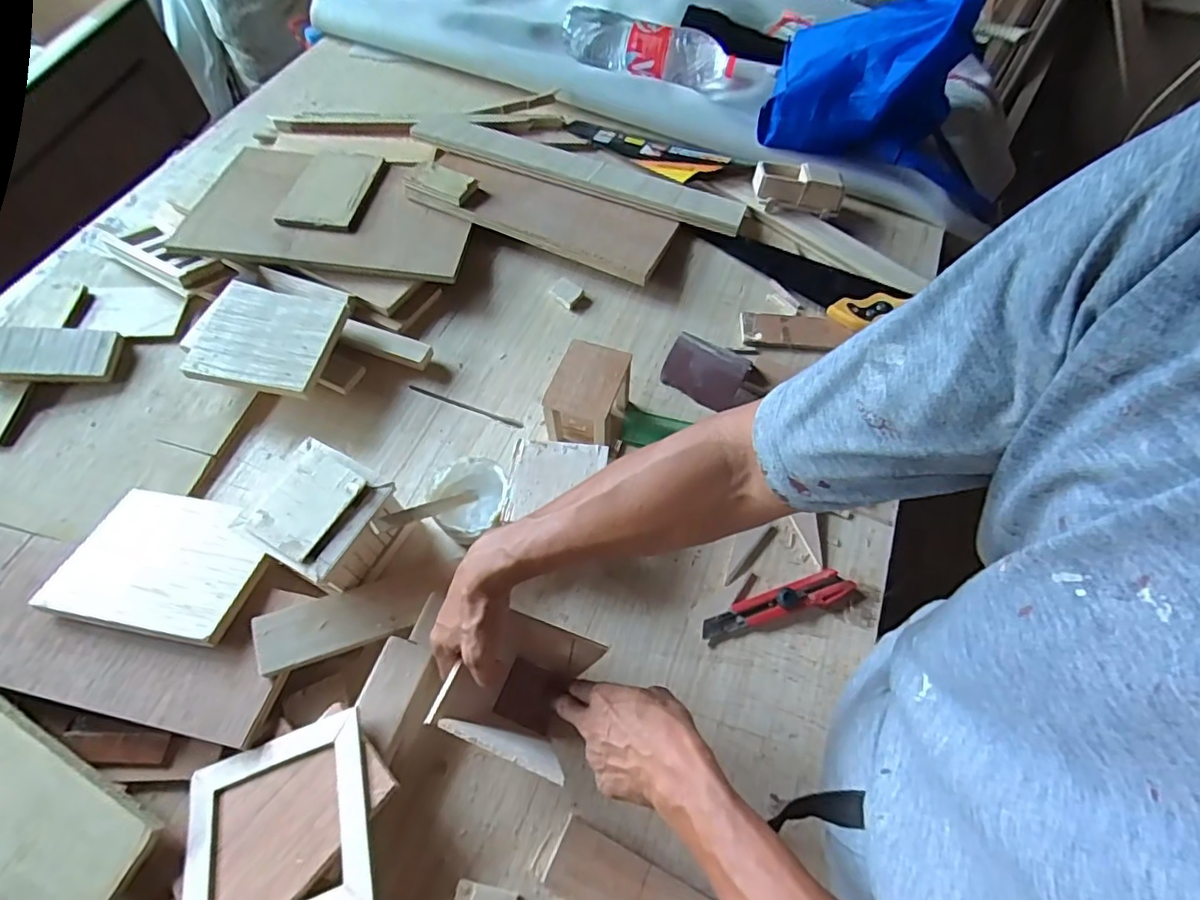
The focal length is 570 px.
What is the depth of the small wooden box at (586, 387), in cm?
67.2
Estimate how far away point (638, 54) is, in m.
1.01
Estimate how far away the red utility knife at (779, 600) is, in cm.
60.0
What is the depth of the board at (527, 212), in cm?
86.8
